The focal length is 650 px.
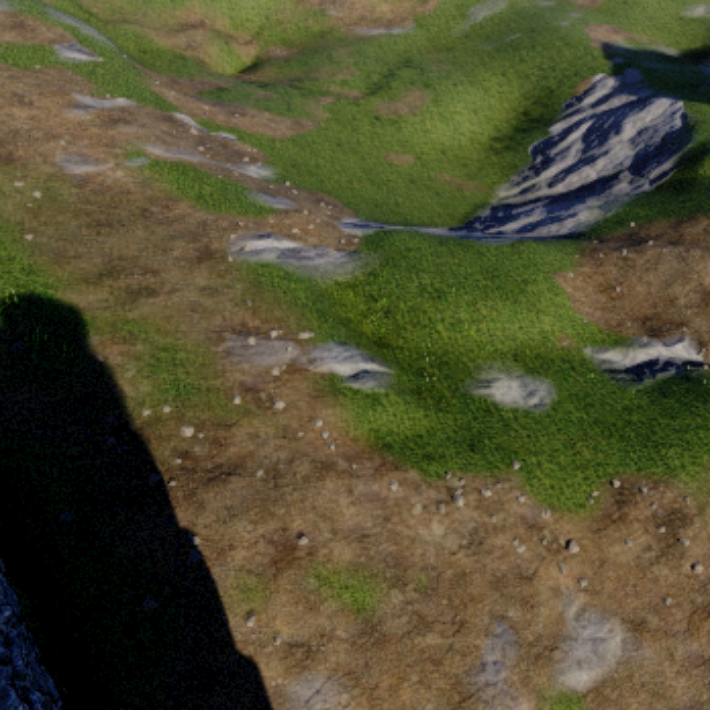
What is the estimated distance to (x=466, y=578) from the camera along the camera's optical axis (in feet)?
50.5

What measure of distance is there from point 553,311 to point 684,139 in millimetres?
16409

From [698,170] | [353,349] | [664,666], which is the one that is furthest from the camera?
[698,170]

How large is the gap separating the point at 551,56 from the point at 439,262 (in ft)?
88.8

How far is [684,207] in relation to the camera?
27.8 meters

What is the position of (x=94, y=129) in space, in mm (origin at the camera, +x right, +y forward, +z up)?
(-10284, 28249, 9326)

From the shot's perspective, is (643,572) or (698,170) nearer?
(643,572)

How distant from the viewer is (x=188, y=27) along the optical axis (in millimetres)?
47442

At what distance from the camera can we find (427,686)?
45.2ft

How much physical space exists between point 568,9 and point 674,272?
113ft

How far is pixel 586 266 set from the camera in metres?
25.7

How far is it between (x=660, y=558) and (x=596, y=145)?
27259 millimetres

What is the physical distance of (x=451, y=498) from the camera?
16749 millimetres

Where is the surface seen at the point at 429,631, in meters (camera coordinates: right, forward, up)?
(1.72, 14.47, -5.85)

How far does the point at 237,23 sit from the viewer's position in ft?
164

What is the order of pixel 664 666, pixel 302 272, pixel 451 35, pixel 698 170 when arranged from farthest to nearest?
pixel 451 35 → pixel 698 170 → pixel 302 272 → pixel 664 666

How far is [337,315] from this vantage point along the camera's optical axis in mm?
22684

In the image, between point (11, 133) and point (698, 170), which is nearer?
point (11, 133)

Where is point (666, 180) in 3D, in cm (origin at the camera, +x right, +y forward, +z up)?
(1601, 3070, 899)

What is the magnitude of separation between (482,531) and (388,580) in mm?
2719

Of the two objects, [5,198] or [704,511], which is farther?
[5,198]

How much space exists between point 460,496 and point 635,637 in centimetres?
517

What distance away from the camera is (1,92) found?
1126 inches
